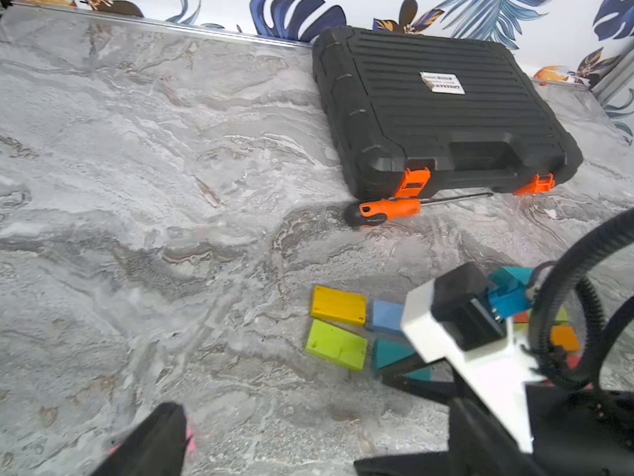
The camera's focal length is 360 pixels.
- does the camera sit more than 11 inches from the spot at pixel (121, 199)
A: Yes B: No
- A
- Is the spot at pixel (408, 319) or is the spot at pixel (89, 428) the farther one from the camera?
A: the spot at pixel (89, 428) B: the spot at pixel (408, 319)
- A
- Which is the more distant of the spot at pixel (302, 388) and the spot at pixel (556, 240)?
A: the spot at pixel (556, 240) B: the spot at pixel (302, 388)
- A
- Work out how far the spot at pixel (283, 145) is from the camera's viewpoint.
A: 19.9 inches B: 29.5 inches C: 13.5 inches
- A
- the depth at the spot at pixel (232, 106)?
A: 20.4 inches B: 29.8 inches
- A
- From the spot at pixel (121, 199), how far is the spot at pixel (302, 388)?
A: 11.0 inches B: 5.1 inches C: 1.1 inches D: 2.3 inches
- A
